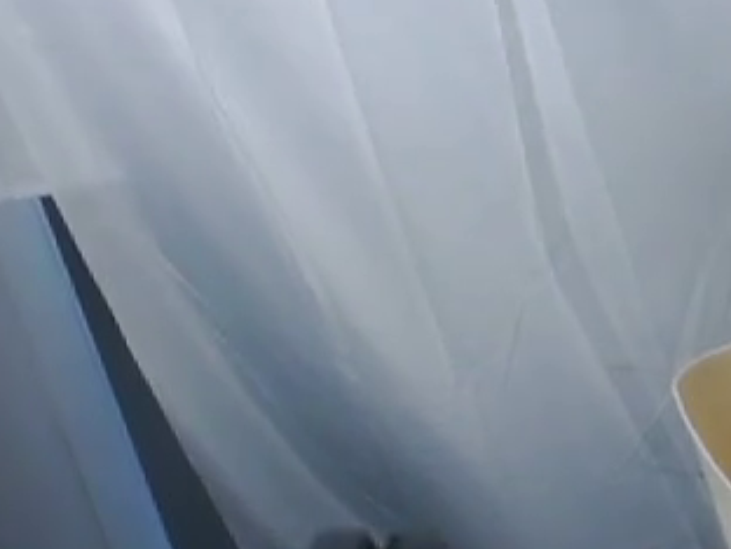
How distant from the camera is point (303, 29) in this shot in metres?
0.83

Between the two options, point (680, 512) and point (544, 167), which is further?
point (680, 512)

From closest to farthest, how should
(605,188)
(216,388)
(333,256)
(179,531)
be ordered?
1. (605,188)
2. (333,256)
3. (216,388)
4. (179,531)

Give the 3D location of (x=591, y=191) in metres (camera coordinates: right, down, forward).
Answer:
(0.161, -0.059, 0.820)

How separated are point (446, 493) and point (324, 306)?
0.624 feet

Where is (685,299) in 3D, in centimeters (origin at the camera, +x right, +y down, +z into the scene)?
(23.1, 1.8, 83.2)

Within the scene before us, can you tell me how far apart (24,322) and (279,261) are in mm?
268

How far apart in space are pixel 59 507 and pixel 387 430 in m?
0.36

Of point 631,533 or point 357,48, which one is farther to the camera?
point 631,533

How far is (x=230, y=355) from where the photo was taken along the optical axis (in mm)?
957

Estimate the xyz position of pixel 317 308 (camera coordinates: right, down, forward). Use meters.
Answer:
(-0.037, 0.026, 0.894)

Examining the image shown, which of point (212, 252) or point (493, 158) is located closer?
point (493, 158)

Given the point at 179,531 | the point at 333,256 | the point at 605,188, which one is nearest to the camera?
the point at 605,188

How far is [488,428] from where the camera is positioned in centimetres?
89.9

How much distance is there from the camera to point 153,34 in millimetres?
854

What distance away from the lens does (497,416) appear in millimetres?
894

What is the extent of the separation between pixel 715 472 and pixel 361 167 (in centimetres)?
40.7

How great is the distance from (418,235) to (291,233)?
0.10 meters

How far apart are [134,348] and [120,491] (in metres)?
0.17

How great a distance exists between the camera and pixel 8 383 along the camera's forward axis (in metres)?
1.04

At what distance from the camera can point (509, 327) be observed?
0.86 m

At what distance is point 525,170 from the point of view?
2.703ft

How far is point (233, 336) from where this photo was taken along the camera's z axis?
0.94 m
